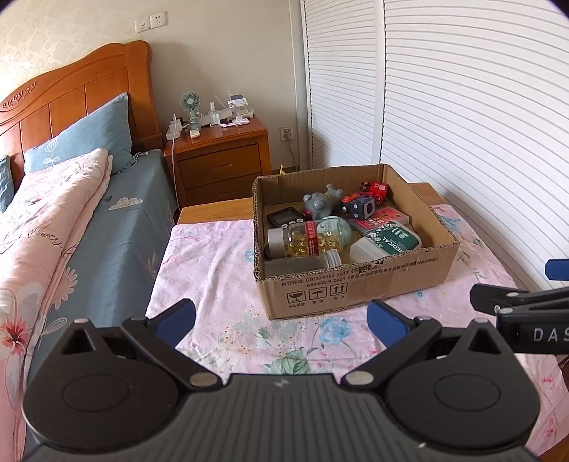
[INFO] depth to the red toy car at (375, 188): 449 millimetres.
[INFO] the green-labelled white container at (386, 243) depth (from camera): 316 millimetres.
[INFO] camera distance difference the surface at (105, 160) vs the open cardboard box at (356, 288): 584 millimetres.
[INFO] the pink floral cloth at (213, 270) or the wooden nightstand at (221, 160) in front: The pink floral cloth.
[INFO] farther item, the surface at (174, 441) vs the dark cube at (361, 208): The dark cube at (361, 208).
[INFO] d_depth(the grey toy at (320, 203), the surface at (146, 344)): 337 millimetres.
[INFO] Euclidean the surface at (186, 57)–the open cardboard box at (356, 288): 1422 millimetres.
